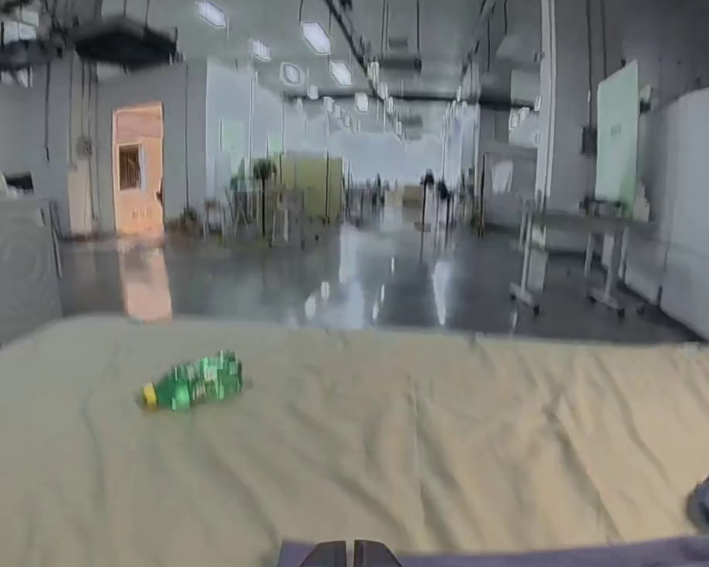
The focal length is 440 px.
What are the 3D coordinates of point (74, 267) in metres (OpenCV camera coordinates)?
(-3.245, -0.288, 4.526)

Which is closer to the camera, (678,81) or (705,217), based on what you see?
(705,217)

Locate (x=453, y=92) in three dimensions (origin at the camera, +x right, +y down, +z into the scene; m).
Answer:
(1.666, -3.279, 7.056)

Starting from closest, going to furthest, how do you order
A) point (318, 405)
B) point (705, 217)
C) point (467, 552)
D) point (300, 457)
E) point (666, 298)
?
point (467, 552) → point (300, 457) → point (318, 405) → point (705, 217) → point (666, 298)

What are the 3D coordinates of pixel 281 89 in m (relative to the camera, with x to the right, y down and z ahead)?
(-1.240, -3.415, 7.280)

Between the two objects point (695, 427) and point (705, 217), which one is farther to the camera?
point (705, 217)

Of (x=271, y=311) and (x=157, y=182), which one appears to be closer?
(x=271, y=311)

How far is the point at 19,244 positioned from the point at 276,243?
146.27 inches

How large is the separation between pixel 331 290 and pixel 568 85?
434.1 centimetres

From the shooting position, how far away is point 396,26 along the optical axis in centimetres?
683.0

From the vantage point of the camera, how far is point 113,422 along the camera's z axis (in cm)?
53.6

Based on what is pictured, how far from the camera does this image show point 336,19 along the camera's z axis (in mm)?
6457

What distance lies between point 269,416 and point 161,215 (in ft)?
23.46

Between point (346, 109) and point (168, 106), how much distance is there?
9.570 ft

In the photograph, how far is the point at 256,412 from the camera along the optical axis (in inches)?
23.26

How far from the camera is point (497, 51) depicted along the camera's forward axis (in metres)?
6.51

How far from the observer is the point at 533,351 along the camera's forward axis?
2.827ft

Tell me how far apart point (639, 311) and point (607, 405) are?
3129 mm

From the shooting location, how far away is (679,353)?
0.86 m

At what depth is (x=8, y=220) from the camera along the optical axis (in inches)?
74.75

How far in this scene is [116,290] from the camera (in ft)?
11.71

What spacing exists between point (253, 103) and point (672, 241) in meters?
6.62

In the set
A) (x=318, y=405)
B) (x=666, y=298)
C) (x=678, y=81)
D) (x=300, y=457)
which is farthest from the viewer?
(x=678, y=81)
